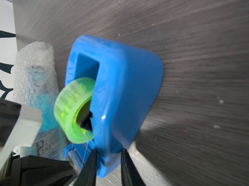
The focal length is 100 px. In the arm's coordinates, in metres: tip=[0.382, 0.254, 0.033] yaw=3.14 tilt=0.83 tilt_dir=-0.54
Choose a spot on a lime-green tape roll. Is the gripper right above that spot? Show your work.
Lime-green tape roll: at (73, 111)
Spot straight below the gripper: (111, 152)
Gap right in the picture ≈ -0.005 m
Gap up in the picture ≈ 0.041 m
Picture right, in the arm's axes = (cos(yaw), sin(yaw)) = (cos(3.14), sin(3.14)) = (-1.000, 0.002)
Picture up, in the arm's axes = (-sin(yaw), cos(yaw)) = (-0.002, -1.000)
Move = gap right × picture right + gap up × picture up = -0.005 × (-1.000, 0.002) + 0.041 × (-0.002, -1.000) = (0.005, -0.041) m
Goal = tip + move = (0.382, 0.254) + (0.005, -0.041) = (0.387, 0.213) m
Distance to move = √(0.005² + (-0.041)²) = 0.041 m
Lined up (within 0.02 m)? 0.041 ≥ 0.02, so no
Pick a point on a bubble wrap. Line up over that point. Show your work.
Bubble wrap: at (35, 64)
Spot straight below the gripper: (111, 152)
Gap right in the picture ≈ -0.160 m
Gap up in the picture ≈ 0.091 m
Picture right, in the arm's axes = (cos(yaw), sin(yaw)) = (cos(3.14), sin(3.14)) = (-1.000, 0.002)
Picture up, in the arm's axes = (-sin(yaw), cos(yaw)) = (-0.002, -1.000)
Move = gap right × picture right + gap up × picture up = -0.160 × (-1.000, 0.002) + 0.091 × (-0.002, -1.000) = (0.160, -0.091) m
Goal = tip + move = (0.382, 0.254) + (0.160, -0.091) = (0.542, 0.163) m
Distance to move = √(0.160² + (-0.091)²) = 0.184 m
Already lined up (within 0.02 m)? 0.184 ≥ 0.02, so no
